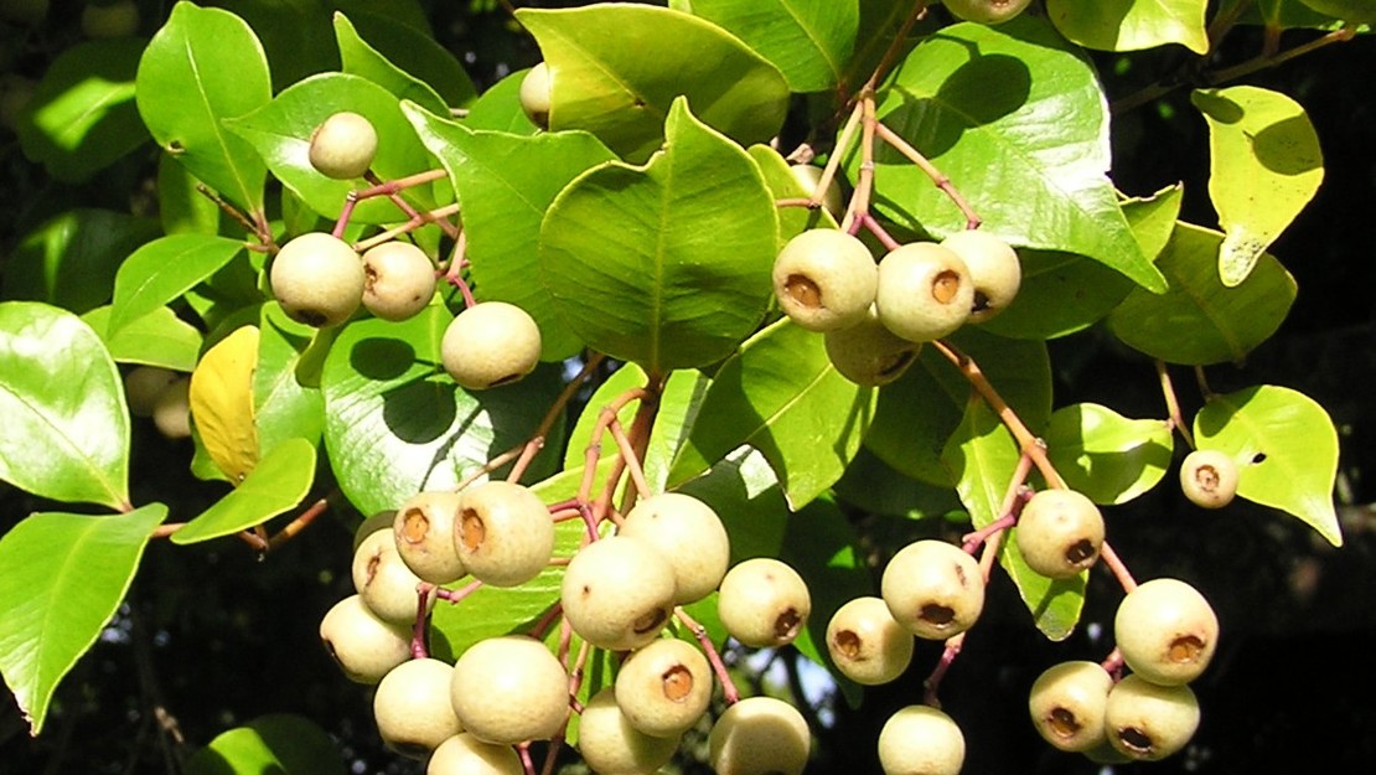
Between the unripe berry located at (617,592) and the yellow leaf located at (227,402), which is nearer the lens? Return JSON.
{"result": "unripe berry"}
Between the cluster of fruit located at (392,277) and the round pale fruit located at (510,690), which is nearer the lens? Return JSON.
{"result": "round pale fruit"}
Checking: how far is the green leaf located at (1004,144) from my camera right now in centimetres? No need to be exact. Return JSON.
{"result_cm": 37}
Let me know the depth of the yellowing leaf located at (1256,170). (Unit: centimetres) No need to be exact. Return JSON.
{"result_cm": 39}
